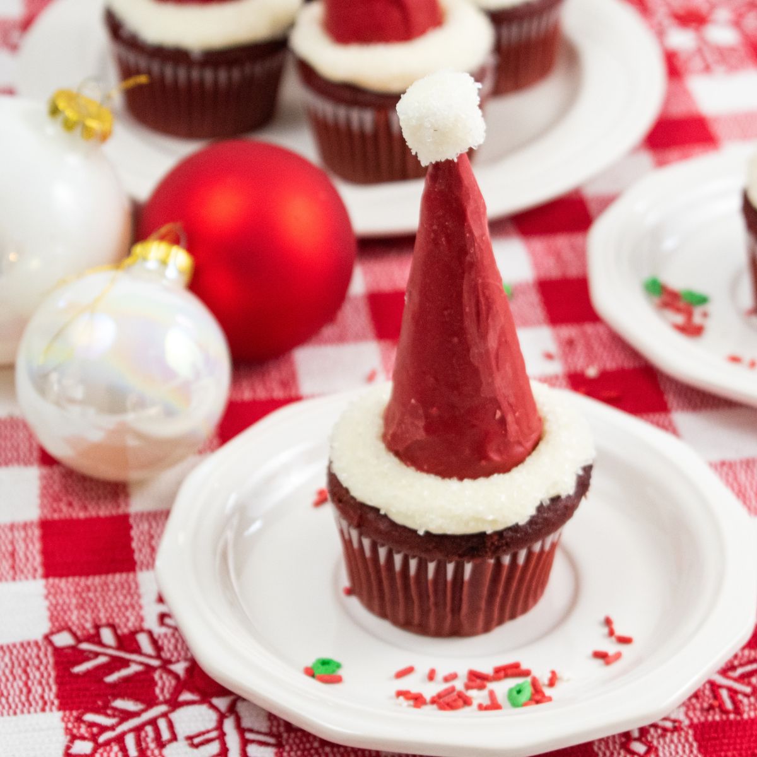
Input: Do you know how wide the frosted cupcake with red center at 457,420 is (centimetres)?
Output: 6.4
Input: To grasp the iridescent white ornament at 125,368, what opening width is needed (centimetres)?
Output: 6.3
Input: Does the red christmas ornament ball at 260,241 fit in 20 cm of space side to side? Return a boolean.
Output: True
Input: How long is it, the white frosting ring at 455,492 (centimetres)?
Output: 6.9
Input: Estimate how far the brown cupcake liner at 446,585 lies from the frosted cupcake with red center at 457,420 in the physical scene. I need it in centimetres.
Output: 5.0
